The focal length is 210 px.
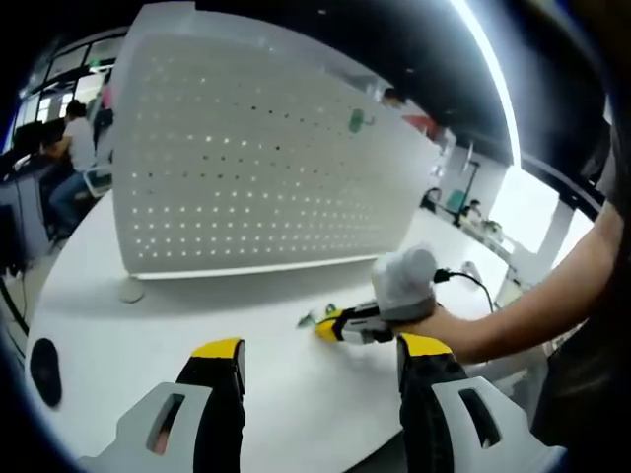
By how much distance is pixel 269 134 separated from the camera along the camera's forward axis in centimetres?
26.8

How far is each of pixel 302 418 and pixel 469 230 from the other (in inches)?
136.67

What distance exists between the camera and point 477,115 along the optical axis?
2.542m

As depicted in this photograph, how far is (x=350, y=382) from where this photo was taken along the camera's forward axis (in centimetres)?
23.7

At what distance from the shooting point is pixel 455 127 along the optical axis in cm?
335.3

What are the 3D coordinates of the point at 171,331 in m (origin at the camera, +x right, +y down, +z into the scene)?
(-0.202, 0.124, 0.215)

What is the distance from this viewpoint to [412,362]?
0.077 m

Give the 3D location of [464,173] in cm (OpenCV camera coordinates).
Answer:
(336.6, -154.0, 377.2)

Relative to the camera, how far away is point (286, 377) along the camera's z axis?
0.224 metres

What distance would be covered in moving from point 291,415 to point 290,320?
0.510 feet

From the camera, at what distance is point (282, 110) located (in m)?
0.255

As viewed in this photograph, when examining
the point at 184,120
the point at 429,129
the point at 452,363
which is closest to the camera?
the point at 452,363

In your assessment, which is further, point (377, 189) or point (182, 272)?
point (377, 189)

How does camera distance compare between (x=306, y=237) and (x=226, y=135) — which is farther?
(x=306, y=237)

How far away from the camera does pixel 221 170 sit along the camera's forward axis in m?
0.260

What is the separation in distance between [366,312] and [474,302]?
526 millimetres

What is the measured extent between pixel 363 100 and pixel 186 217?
35.1cm

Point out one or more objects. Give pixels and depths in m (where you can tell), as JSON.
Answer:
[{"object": "cable", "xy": [473, 281]}, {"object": "white pegboard", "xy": [257, 168], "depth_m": 0.288}, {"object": "green hook", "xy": [309, 319], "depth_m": 0.327}, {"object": "white table", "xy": [148, 335]}]
